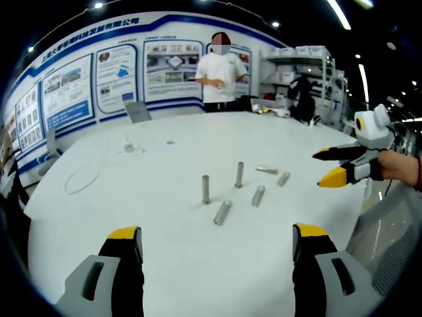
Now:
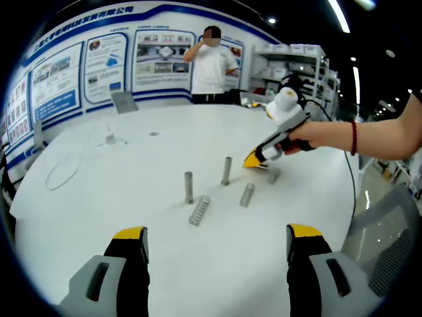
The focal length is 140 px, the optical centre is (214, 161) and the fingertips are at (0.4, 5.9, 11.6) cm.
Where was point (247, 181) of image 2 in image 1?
[258, 183]
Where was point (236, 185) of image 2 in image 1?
[248, 188]
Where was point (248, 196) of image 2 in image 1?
[259, 197]
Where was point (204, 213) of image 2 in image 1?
[226, 214]
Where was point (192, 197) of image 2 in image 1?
[208, 199]
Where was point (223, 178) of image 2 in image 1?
[236, 181]
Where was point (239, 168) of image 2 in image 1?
[250, 172]
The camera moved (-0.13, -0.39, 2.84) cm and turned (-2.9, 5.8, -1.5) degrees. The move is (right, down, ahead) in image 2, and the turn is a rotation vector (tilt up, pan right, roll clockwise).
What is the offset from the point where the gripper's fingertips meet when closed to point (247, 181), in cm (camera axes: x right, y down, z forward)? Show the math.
In image 1: (258, 183)
Lens distortion: small
With the camera's turn undone = (258, 183) rotated by (2.9, -5.8, 1.5) degrees = (242, 176)
Shift in x = 242 - 247 = -5 px, too small to triangulate
Depth by eye ≈ 29.1 cm
Right of the camera = (x - centre x) · depth / focal length = (247 - 214) · 29.1 / 140 = 6.9 cm
Down from the camera = (y - centre y) · depth / focal length = (181 - 161) · 29.1 / 140 = 4.2 cm
Offset = (right, down, depth) - fingertips = (6.9, 4.2, 29.1) - (0.4, 5.9, 11.6) = (6.5, -1.7, 17.5) cm
Is that point where the fingertips would close? no
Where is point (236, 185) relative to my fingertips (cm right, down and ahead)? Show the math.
In image 1: (248, 188)
Lens distortion: small
With the camera's turn undone = (248, 188) rotated by (2.9, -5.8, 1.5) degrees = (232, 181)
Shift in x = 232 - 236 = -4 px, too small to triangulate
Depth by eye ≈ 27.5 cm
Right of the camera = (x - centre x) · depth / focal length = (236 - 214) · 27.5 / 140 = 4.3 cm
Down from the camera = (y - centre y) · depth / focal length = (185 - 161) · 27.5 / 140 = 4.7 cm
Offset = (right, down, depth) - fingertips = (4.3, 4.7, 27.5) - (0.4, 5.9, 11.6) = (3.9, -1.2, 15.9) cm
Is that point where the fingertips would close? no
